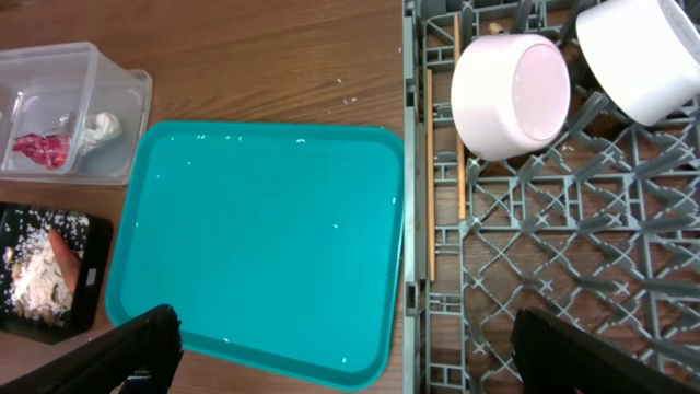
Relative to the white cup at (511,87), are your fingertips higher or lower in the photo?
Lower
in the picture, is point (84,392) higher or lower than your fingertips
Lower
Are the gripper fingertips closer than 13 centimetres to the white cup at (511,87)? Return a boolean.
False
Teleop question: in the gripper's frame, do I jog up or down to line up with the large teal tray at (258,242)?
down
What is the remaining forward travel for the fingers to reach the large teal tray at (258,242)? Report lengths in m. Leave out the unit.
0.324
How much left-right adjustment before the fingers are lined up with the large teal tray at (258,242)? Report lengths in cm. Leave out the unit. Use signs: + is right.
-11.7
